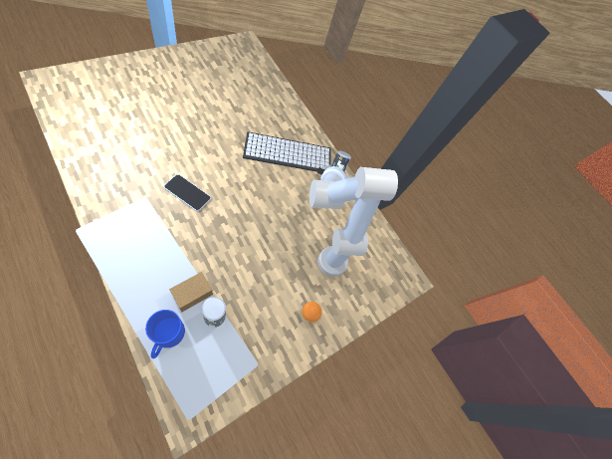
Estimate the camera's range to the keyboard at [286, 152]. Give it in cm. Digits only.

135.0

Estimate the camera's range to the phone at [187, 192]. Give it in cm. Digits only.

118.8

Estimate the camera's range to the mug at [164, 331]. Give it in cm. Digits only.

98.5

